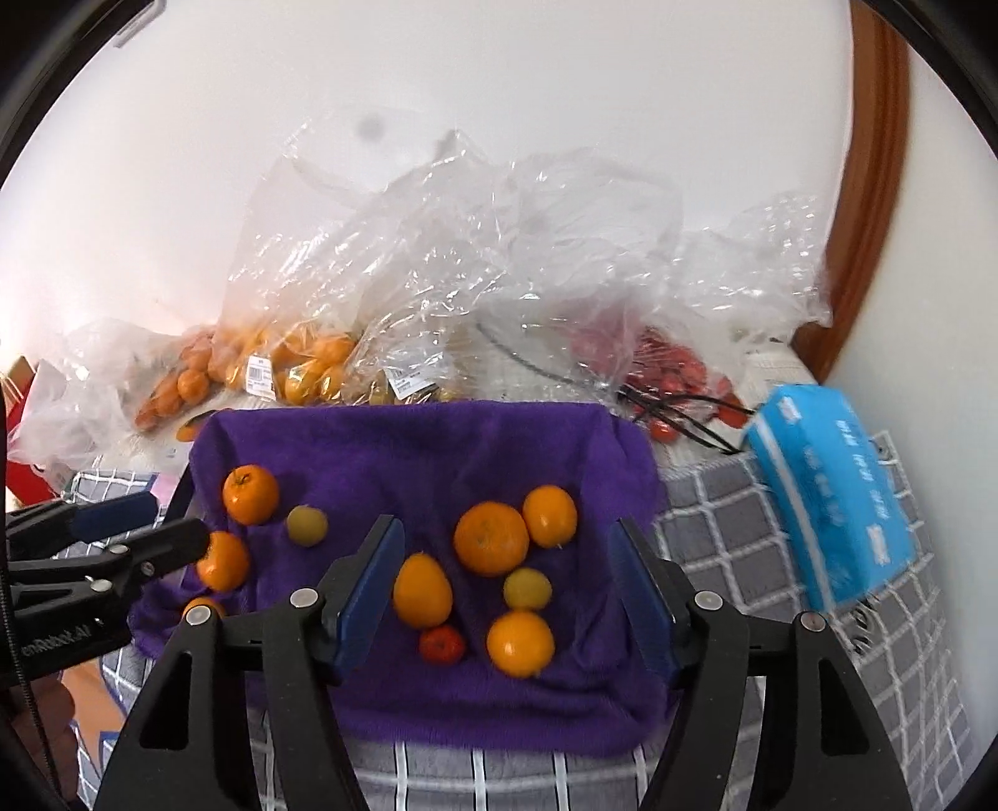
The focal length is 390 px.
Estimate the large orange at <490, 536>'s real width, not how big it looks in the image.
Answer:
approximately 4.2 centimeters
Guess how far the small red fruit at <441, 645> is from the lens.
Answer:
approximately 17.2 centimeters
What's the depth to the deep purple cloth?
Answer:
approximately 26.3 centimeters
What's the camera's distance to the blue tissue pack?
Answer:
approximately 17.6 centimeters
